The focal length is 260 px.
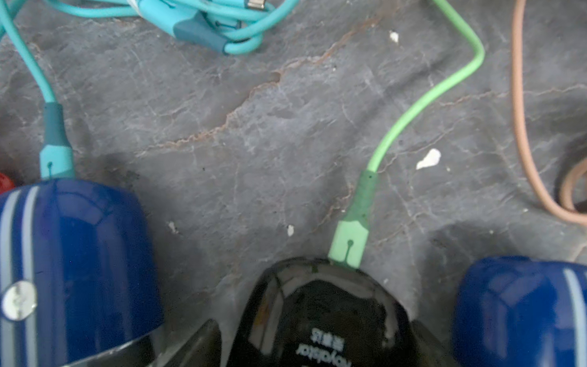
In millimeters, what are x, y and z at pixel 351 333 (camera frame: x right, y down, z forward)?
(17, 40, 74)

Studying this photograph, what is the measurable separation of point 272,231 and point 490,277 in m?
0.079

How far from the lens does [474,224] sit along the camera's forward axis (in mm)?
103

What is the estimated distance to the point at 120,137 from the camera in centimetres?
12.3

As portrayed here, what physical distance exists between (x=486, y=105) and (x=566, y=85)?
0.036 meters

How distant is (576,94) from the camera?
0.104 metres

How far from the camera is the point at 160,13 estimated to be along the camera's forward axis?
10.5cm

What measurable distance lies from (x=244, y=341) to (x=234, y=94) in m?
0.091

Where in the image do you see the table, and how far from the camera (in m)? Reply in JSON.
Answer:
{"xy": [263, 125], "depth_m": 0.117}

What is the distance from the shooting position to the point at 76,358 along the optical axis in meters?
0.081

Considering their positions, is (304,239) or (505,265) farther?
(304,239)

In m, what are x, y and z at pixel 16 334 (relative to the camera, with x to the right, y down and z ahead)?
(-0.078, 0.040, 0.081)

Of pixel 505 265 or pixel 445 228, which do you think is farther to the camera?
pixel 445 228

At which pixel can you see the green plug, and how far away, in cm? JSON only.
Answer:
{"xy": [349, 245], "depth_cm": 8.9}

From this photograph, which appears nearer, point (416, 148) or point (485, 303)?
point (485, 303)

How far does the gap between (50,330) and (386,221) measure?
0.372 ft

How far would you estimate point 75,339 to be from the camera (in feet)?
0.269

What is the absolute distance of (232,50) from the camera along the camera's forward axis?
101mm

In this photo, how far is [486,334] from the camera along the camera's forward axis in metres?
0.077

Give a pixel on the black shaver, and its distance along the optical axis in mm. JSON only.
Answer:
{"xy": [321, 308], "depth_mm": 77}
